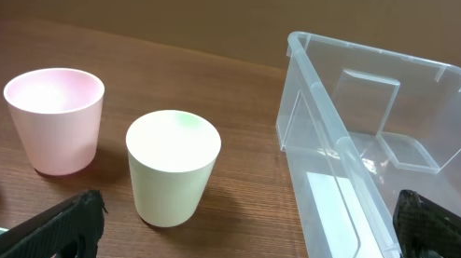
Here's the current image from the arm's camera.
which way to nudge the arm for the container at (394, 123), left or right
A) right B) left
A)
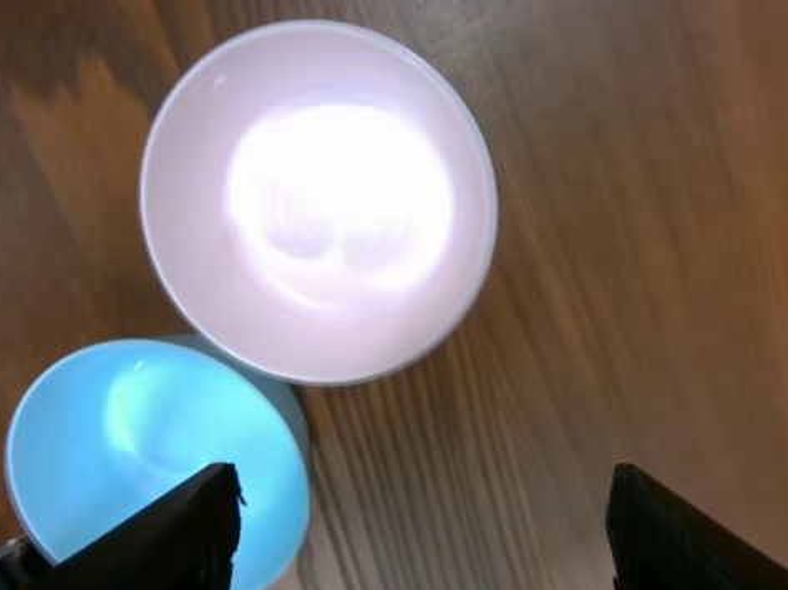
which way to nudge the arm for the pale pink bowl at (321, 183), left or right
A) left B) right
A)
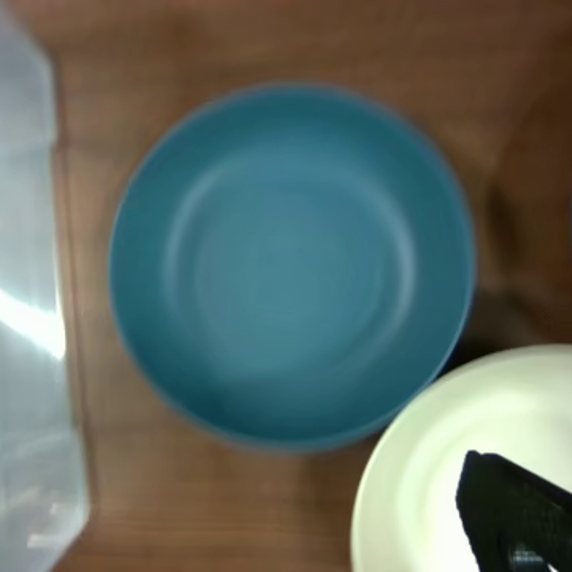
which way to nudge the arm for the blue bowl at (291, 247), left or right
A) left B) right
B)
